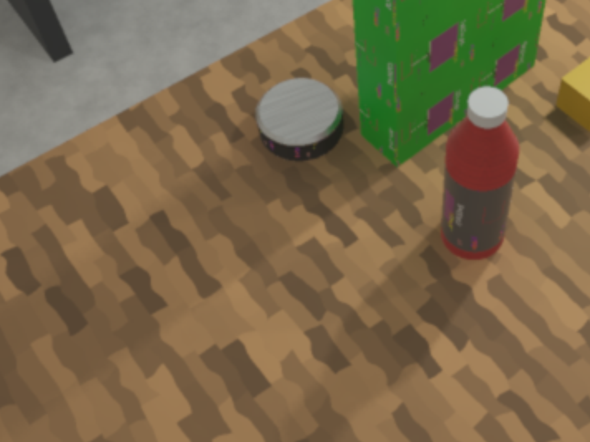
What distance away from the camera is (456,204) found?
0.741 metres

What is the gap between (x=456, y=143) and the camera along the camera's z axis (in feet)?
2.281

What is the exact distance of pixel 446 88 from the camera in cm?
82.5

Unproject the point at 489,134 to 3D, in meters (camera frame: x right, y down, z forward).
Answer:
(0.150, -0.066, 0.671)

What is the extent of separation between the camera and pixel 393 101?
2.579 ft

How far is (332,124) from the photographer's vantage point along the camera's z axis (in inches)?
33.90

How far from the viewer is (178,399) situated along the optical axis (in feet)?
2.514

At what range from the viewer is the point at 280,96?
88.5cm

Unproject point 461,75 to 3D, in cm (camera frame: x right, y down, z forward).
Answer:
(15.7, -13.8, 82.7)

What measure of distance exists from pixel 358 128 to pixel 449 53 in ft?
0.480

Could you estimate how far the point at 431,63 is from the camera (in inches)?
30.59

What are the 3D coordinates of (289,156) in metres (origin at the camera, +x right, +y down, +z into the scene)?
(-0.005, -0.063, 0.874)

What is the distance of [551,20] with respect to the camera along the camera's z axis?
95.3 cm
